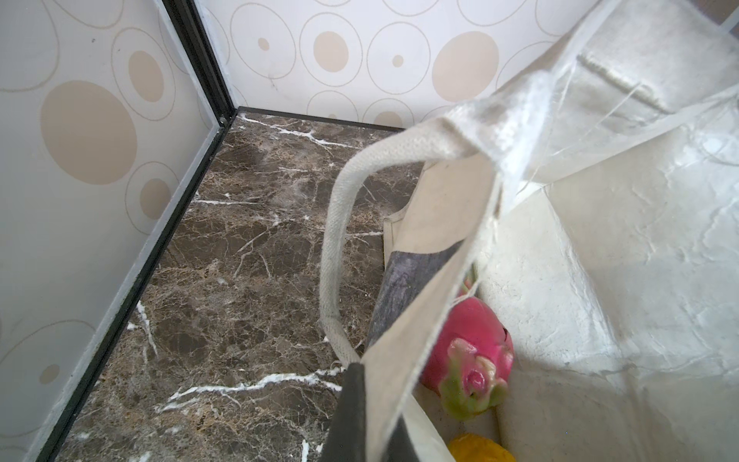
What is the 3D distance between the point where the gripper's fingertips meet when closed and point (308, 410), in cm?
21.8

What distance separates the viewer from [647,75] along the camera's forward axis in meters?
0.11

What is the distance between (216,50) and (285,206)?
0.29 meters

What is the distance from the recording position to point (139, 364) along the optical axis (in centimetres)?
27.5

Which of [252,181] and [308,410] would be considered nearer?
[308,410]

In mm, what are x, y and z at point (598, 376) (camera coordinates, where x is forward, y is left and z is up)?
(232, -208, -121)

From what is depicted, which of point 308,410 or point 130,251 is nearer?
point 308,410

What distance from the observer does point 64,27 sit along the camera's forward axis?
25.9cm

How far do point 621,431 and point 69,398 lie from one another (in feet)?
1.79

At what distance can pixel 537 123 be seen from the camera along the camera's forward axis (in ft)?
0.25

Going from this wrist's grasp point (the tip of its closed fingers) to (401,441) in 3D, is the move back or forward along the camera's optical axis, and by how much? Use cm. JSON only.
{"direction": "back", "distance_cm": 3.3}

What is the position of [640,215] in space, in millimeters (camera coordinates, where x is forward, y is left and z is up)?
(200, -212, 12)

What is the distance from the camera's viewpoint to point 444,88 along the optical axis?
0.46 m

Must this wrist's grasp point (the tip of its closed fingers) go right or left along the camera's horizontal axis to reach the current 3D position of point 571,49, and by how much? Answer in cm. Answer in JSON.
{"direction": "right", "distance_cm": 7.4}

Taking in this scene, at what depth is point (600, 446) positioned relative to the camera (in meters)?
0.21

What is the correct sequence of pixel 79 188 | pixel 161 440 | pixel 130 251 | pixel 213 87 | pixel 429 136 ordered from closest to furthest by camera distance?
1. pixel 429 136
2. pixel 161 440
3. pixel 79 188
4. pixel 130 251
5. pixel 213 87

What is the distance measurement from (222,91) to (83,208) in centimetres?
29.4

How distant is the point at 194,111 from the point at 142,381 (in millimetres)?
399

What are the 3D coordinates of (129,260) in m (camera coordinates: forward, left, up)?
(0.360, 0.330, -0.036)

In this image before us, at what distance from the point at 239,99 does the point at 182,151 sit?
0.486ft

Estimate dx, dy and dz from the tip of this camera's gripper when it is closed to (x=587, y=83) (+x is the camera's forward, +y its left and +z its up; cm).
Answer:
(2.2, -10.0, 11.3)

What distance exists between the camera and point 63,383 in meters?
0.29

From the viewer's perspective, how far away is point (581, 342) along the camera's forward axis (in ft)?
0.81

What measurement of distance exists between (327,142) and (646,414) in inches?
18.77

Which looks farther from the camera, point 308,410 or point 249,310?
point 249,310

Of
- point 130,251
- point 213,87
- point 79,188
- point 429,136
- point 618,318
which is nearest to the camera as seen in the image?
point 429,136

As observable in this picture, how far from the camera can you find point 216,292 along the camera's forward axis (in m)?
0.32
